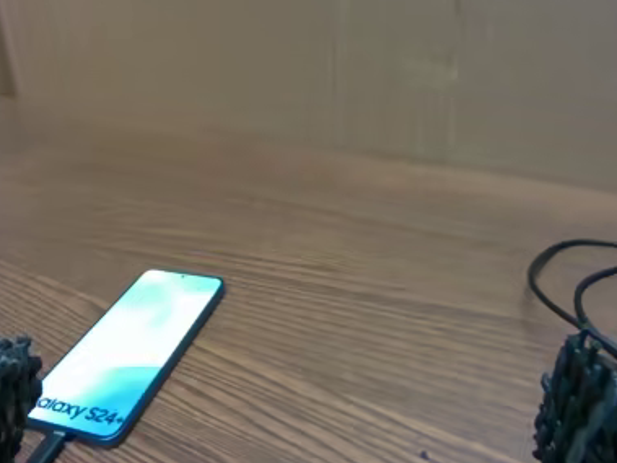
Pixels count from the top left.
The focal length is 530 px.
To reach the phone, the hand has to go left.
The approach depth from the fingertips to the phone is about 0.180 m.
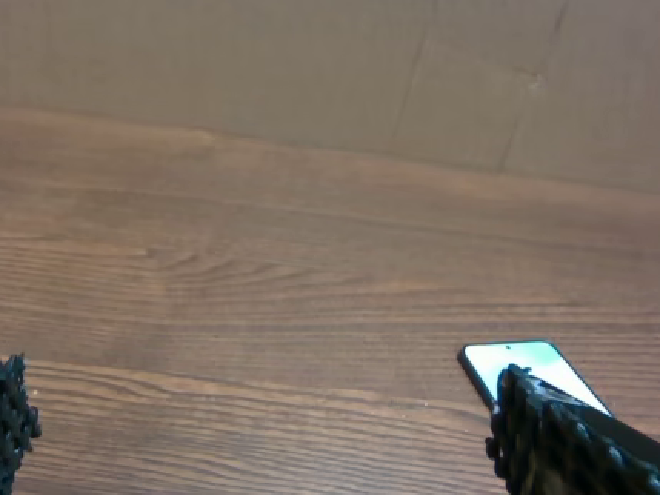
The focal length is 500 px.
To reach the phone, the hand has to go right.
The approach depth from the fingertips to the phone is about 0.197 m.
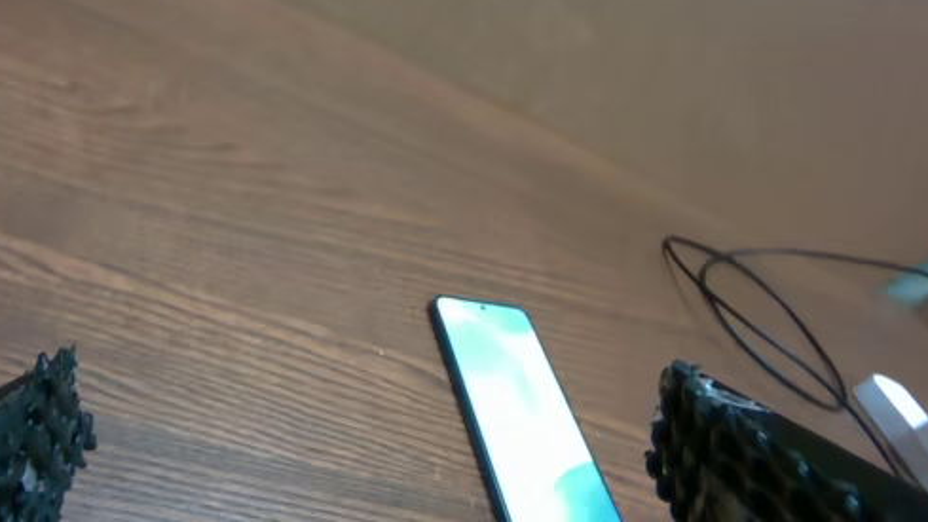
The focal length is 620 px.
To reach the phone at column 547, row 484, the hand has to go right.
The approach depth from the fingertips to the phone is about 0.137 m.
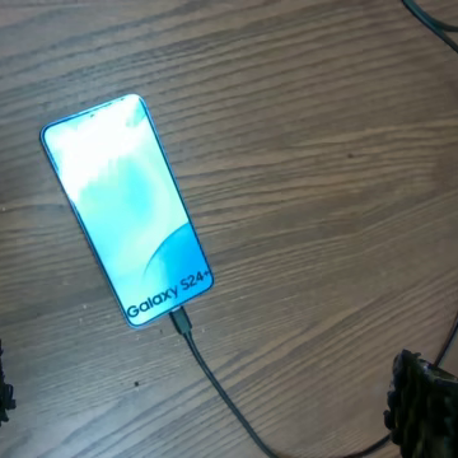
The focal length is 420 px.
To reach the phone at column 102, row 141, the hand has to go left.
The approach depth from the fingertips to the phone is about 0.213 m.
